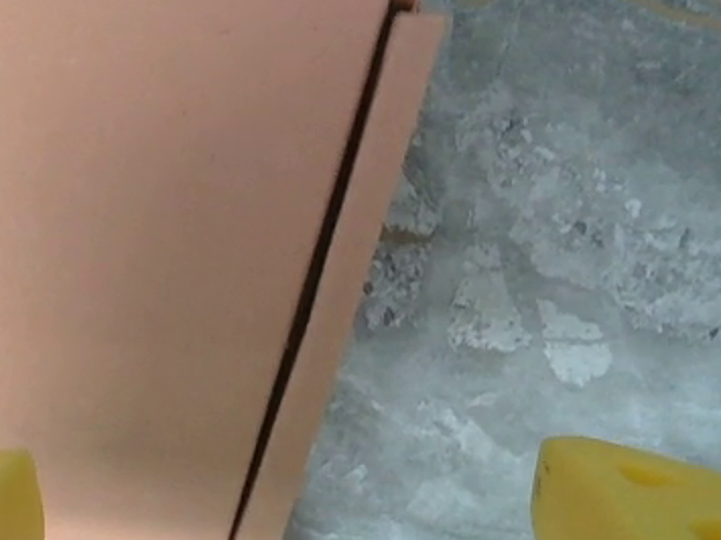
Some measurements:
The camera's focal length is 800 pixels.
Q1. Am I, at my fingertips, closer than 30 millimeters to the box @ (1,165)? (Y/N)
A1. N

